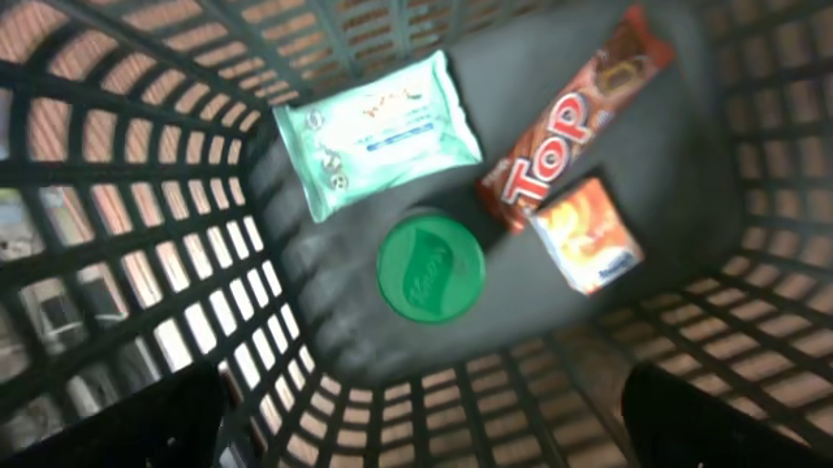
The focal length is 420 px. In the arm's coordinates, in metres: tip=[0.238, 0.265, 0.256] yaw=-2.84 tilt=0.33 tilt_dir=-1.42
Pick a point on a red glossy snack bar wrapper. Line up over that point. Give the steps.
Red glossy snack bar wrapper: at (573, 117)
Spot straight below the gripper: (405, 271)
Offset right in the picture ≈ 0.123 m
Offset up in the picture ≈ 0.093 m
Picture right, in the arm's axes = (cos(yaw), sin(yaw)) = (cos(-2.84), sin(-2.84)) = (-0.955, -0.297)
Picture up, in the arm's axes = (-sin(yaw), cos(yaw)) = (0.297, -0.955)
Move = offset right × picture right + offset up × picture up = 0.123 × (-0.955, -0.297) + 0.093 × (0.297, -0.955) = (-0.090, -0.125) m
Target = tip + move = (0.238, 0.265) + (-0.090, -0.125) = (0.148, 0.140) m
Length of the move = √((-0.090)² + (-0.125)²) = 0.154 m
Lined up already (within 0.02 m)? 0.154 ≥ 0.02, so no
